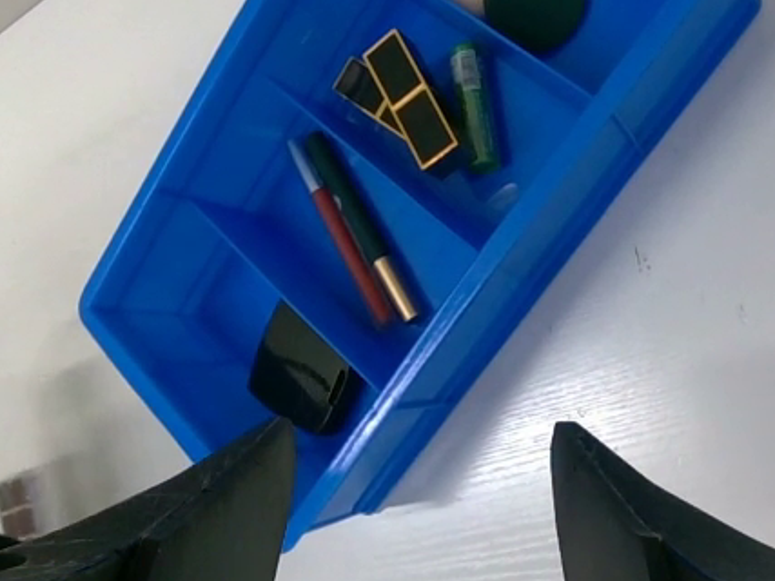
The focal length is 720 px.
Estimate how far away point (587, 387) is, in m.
0.361
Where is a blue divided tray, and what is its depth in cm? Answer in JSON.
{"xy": [196, 249], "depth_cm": 43.3}
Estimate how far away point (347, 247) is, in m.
0.406
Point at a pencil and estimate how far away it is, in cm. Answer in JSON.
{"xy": [325, 202], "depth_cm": 41.3}
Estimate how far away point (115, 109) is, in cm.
52.0
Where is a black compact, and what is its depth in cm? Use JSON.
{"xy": [300, 376], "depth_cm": 41.2}
